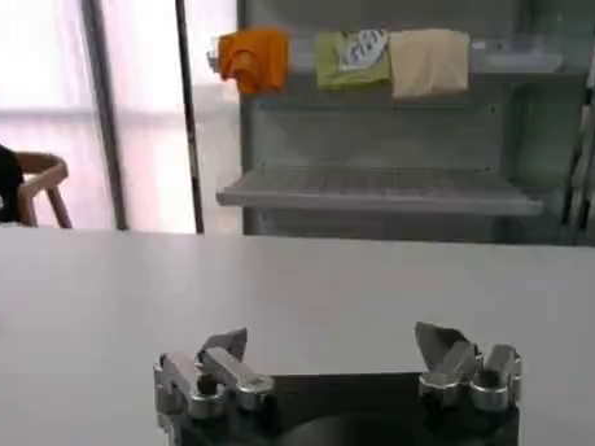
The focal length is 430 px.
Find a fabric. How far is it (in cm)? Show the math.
Location: (429, 52)
Opposite edges: (392, 64), (468, 64)
Apparent span = 468 - 392 = 76 px
True span: about 18.8 cm
Depth = focal length * true span / apparent span = 430 * 18.8 / 76 = 106.4 cm
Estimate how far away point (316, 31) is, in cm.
143.7
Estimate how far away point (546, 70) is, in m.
1.062
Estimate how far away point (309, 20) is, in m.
1.428
